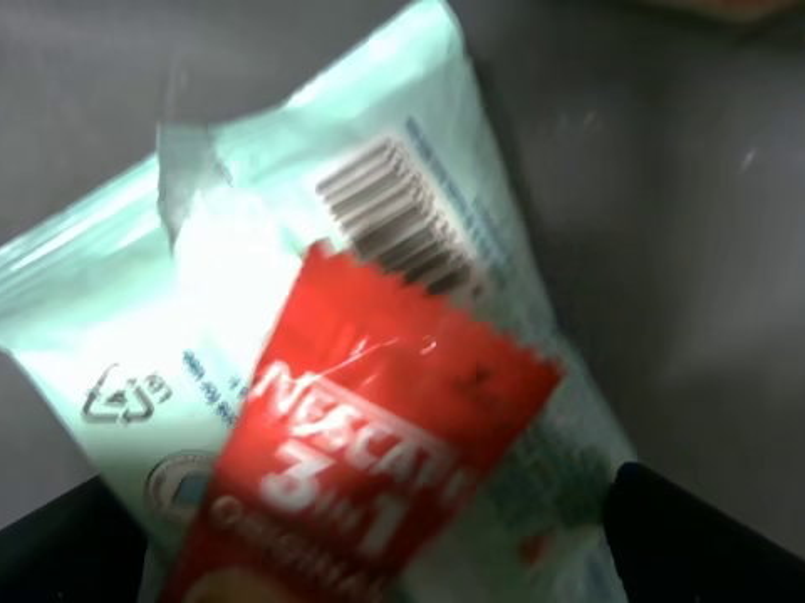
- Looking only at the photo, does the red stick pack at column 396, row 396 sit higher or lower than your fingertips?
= higher
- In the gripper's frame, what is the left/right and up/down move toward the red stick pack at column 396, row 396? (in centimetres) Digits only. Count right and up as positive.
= (0.4, 3.1)
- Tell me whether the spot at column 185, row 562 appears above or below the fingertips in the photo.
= below
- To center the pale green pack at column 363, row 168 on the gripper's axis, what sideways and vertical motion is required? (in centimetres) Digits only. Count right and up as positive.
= (-0.1, 5.5)
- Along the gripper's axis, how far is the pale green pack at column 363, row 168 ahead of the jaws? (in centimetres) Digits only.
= 0.9
